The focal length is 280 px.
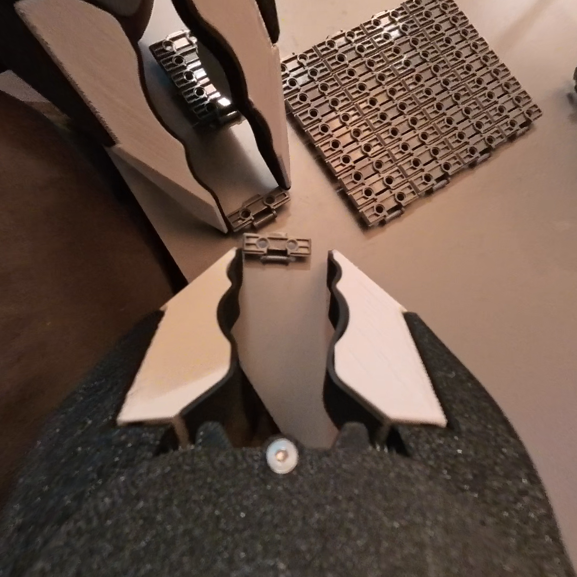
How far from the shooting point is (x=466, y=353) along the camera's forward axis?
163 millimetres

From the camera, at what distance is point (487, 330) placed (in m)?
0.17

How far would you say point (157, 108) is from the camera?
0.17 metres

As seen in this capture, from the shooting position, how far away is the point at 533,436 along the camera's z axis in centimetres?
16.0

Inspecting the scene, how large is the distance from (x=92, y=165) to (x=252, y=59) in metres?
0.11

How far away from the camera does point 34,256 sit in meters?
0.12

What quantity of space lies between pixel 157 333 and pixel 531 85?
29.3cm

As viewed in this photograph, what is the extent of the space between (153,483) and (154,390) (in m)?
0.02

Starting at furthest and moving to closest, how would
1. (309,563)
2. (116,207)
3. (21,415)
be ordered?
(116,207)
(21,415)
(309,563)

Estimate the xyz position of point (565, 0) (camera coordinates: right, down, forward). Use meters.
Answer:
(0.220, -0.230, 0.212)

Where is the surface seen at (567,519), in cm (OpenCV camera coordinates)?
(15.1, 12.4, 15.5)

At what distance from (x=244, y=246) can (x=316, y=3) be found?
0.19 m

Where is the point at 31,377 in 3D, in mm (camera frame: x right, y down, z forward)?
(-91, 31, 100)

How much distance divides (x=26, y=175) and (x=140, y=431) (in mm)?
144

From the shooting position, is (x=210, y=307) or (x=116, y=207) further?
(x=116, y=207)

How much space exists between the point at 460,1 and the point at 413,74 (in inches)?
3.62

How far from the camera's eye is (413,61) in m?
0.18

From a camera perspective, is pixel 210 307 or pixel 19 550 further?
pixel 210 307

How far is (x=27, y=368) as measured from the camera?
0.329 feet

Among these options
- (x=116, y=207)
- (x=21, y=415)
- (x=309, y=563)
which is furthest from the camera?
(x=116, y=207)

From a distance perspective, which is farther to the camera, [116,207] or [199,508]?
[116,207]

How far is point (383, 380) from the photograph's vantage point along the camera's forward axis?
0.235 feet

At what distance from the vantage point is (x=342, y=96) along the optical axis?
173 millimetres
